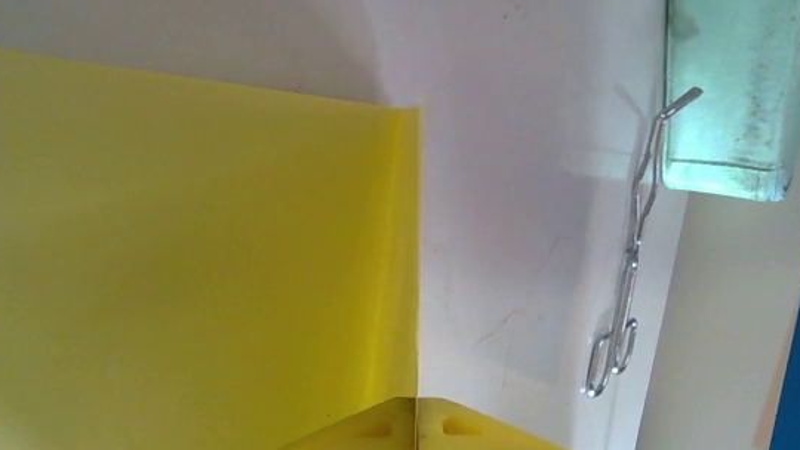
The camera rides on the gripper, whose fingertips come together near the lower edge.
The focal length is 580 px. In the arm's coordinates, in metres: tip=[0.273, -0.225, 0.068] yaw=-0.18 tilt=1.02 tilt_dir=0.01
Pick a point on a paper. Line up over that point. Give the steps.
Paper: at (202, 243)
Where the gripper would land: (206, 346)
Gap right in the image ≈ 0.002 m
Gap up in the image ≈ 0.022 m
Image right, in the arm's axes = (cos(yaw), sin(yaw)) = (cos(-0.18), sin(-0.18)) = (0.984, -0.179)
Image up, in the arm's axes = (-sin(yaw), cos(yaw)) = (0.179, 0.984)
Move = gap right * image right + gap up * image up = 0.002 * (0.984, -0.179) + 0.022 * (0.179, 0.984) = (0.006, 0.021) m
Target = tip + move = (0.273, -0.225) + (0.006, 0.021) = (0.279, -0.204) m
Length of the move = sqrt(0.006^2 + 0.021^2) = 0.022 m
Already lined up (within 0.02 m)? 0.022 >= 0.02, so no
